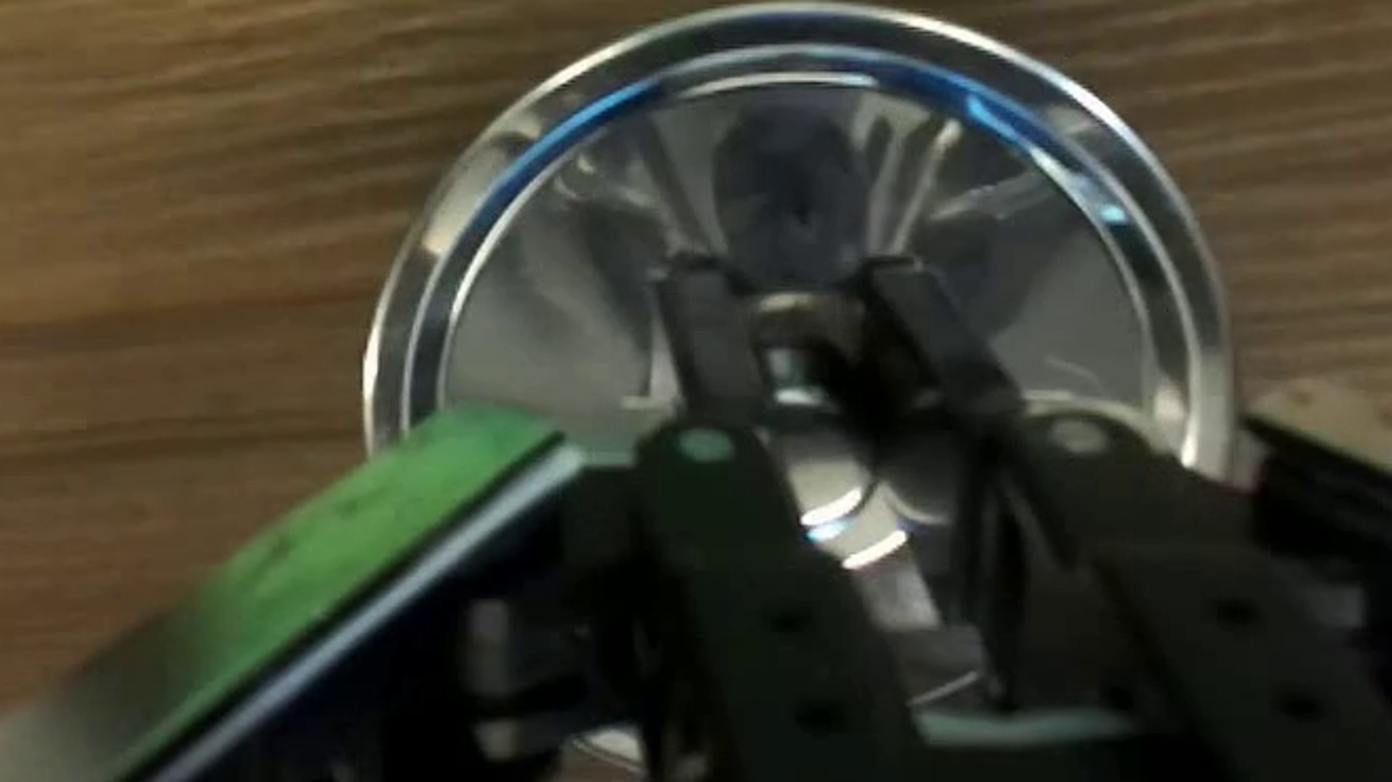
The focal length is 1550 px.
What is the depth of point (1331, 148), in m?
0.208
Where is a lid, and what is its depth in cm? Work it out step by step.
Location: (798, 140)
Edge pixels: (421, 219), (1203, 245)
Apparent span = √((1203 − 421)² + (245 − 219)²) = 782 px
Actual span ≈ 9.2 cm
Distance = focal length × actual span ÷ apparent span = 1550 × 9.2 ÷ 782 = 18.2 cm
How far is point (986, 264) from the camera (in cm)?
18.3
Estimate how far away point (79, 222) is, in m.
0.229
